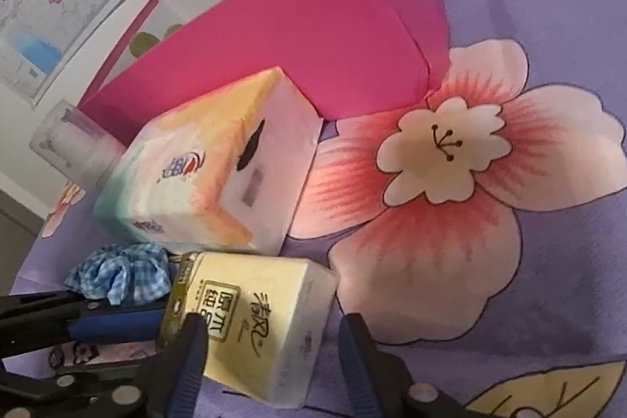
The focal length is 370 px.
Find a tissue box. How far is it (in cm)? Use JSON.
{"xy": [263, 307], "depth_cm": 13.2}
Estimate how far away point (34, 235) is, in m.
1.345
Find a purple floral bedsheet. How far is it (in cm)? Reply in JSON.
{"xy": [553, 236], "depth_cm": 9.8}
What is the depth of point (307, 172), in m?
0.196
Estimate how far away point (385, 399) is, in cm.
7.5
